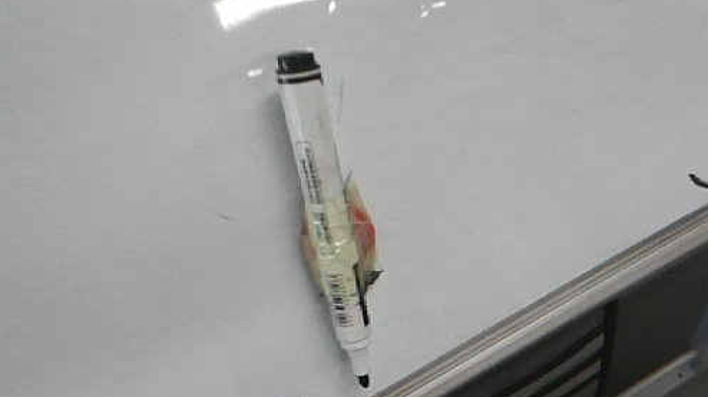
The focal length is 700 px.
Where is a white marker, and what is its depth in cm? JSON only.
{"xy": [300, 76], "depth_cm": 24.0}
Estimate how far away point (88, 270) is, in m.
0.257
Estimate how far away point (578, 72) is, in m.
0.307
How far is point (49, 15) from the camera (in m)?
0.229
